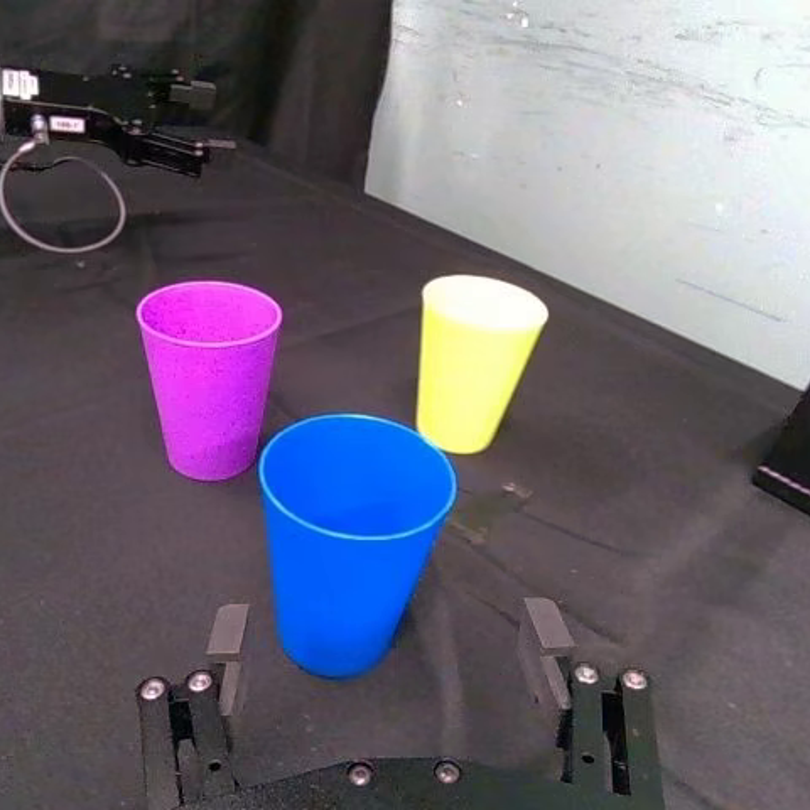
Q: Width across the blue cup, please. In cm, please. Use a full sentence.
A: The width of the blue cup is 5.7 cm.
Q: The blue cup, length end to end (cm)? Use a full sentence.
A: The actual length of the blue cup is close to 8.9 cm.
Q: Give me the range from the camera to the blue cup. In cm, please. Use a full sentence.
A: The image puts the blue cup at a depth of 18.9 cm.
